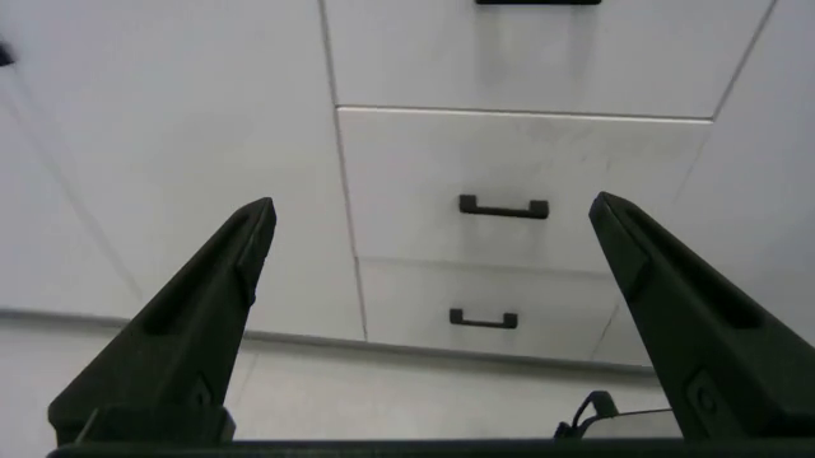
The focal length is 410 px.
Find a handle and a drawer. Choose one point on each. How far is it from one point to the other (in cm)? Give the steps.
Handle: pixel (456, 313), depth ≈ 64.0 cm
Drawer: pixel (624, 56), depth ≈ 37.7 cm
Gap in the image plane ≈ 31.3 cm
Depth gap = 64.0 - 37.7 = 26.3 cm
Total distance = √(gap in the image plane² + depth gap²) = √(31.3² + 26.3²) = 40.9 cm
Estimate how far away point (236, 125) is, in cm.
47.5
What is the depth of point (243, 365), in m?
0.80
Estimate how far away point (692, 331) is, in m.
0.08
